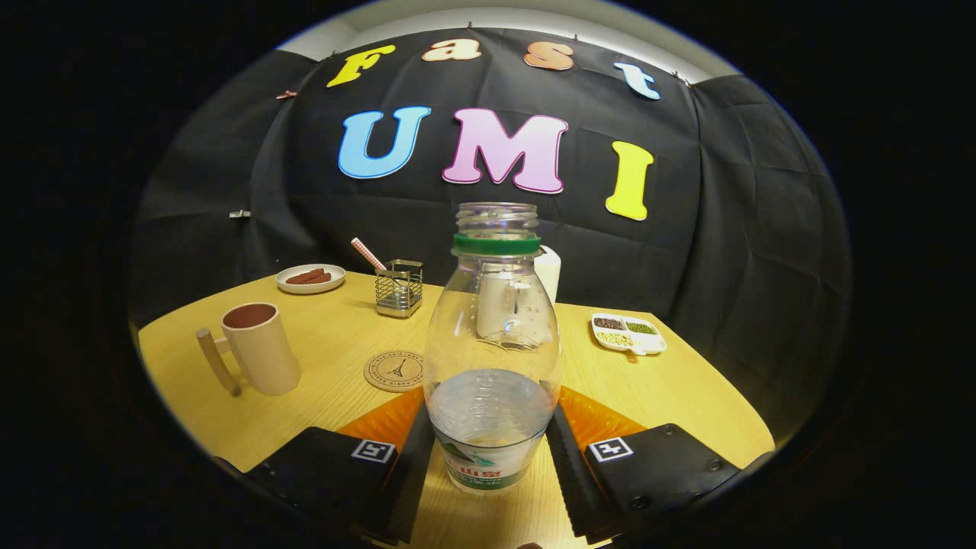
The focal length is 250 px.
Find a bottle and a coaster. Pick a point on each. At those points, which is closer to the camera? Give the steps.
Bottle: at (492, 332), depth ≈ 8.5 cm
Coaster: at (394, 368), depth ≈ 27.7 cm
Depths: 8.5 < 27.7
Answer: bottle
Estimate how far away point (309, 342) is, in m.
0.302
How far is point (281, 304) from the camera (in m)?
0.408
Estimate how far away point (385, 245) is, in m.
0.701
